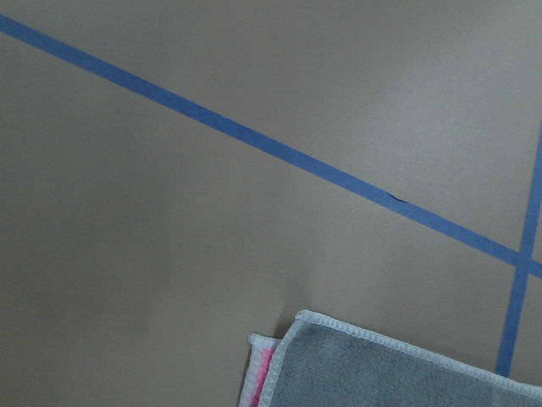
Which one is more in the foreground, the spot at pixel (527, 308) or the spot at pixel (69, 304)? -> spot at pixel (69, 304)
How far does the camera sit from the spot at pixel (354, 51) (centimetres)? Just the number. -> 27.3
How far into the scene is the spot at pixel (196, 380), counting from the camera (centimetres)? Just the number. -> 20.9
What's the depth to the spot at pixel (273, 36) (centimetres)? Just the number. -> 26.5
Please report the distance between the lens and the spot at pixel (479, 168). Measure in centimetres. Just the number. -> 27.0
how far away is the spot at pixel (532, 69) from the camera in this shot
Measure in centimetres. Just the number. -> 29.9
